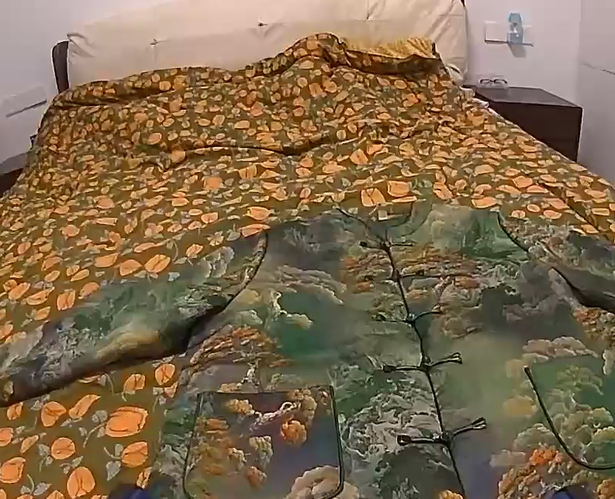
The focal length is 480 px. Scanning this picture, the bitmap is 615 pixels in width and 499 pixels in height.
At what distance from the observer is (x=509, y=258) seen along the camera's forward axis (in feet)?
2.131

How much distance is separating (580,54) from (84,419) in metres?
2.523

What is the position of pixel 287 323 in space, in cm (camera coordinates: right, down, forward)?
(-2.5, 9.0, 57.7)

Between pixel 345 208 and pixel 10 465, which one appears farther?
pixel 345 208

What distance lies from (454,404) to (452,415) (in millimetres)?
15

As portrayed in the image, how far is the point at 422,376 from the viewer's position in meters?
0.473

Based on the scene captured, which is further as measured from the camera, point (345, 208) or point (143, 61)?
point (143, 61)

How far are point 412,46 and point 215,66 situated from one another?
0.756 m

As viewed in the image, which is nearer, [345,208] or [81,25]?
[345,208]

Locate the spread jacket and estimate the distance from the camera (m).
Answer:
(397, 383), 0.465 m

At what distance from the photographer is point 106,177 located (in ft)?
4.452

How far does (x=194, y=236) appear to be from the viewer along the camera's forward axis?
838mm

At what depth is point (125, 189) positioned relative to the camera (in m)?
1.226

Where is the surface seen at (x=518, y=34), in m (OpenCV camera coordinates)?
(0.969, -1.092, 1.979)

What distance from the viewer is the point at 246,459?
0.400 meters

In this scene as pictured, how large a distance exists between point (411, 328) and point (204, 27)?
1.674 metres

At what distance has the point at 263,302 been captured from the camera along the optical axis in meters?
0.614

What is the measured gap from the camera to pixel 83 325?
617 millimetres
